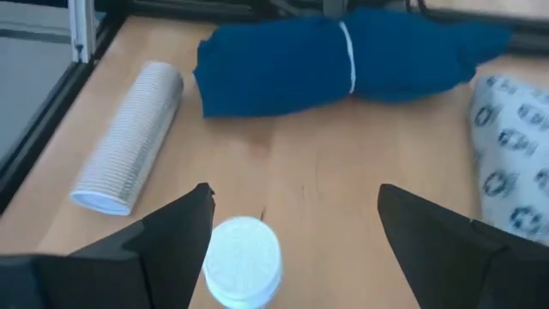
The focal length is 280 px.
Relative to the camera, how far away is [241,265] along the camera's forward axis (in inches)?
5.87

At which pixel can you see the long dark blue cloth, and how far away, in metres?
[344,56], 0.298 metres

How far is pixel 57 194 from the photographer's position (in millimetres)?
260

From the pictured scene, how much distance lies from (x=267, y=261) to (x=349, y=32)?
258 mm

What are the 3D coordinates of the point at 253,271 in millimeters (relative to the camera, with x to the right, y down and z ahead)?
(-11, 63, 148)

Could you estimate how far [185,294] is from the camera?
3.10 inches

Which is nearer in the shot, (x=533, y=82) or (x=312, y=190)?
(x=312, y=190)

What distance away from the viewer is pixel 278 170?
28.9cm

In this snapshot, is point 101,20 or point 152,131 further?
point 101,20

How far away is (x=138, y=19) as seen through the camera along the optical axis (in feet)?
1.380

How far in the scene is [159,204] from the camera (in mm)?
260

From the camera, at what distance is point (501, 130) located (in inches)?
10.97

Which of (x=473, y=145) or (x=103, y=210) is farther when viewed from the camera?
(x=473, y=145)

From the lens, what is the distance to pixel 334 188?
0.281 meters

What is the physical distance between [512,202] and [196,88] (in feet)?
1.142

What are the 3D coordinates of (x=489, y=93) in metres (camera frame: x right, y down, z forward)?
(0.248, -0.070, 0.312)

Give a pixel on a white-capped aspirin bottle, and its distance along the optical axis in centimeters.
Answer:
[243,259], 15.1 centimeters

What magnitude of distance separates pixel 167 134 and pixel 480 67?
0.444 m

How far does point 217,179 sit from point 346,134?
0.155m
